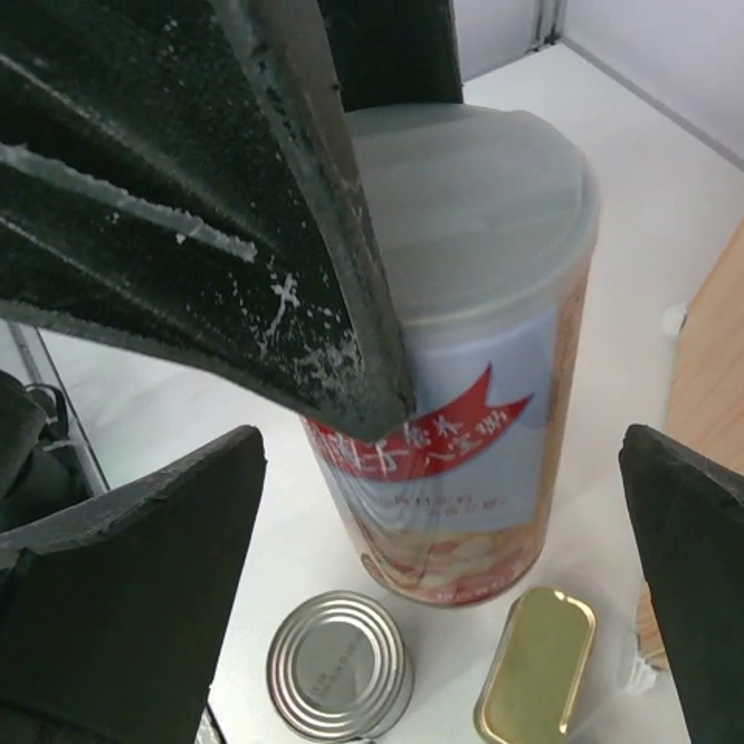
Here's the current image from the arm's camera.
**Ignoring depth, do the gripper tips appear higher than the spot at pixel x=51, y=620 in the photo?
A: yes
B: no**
A

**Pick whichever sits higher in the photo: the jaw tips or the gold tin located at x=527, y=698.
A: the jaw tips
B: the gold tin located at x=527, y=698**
A

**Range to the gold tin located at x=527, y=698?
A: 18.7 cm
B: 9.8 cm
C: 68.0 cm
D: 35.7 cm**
D

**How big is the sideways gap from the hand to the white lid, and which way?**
0.8 cm to the right.

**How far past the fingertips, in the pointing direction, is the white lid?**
0.6 cm.

